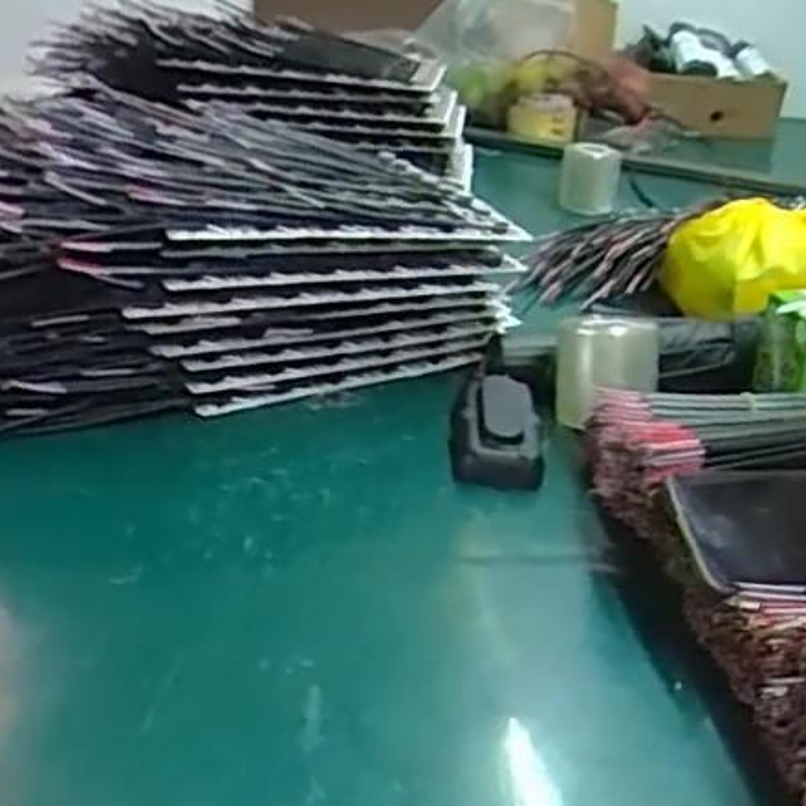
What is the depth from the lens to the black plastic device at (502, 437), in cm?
65.1
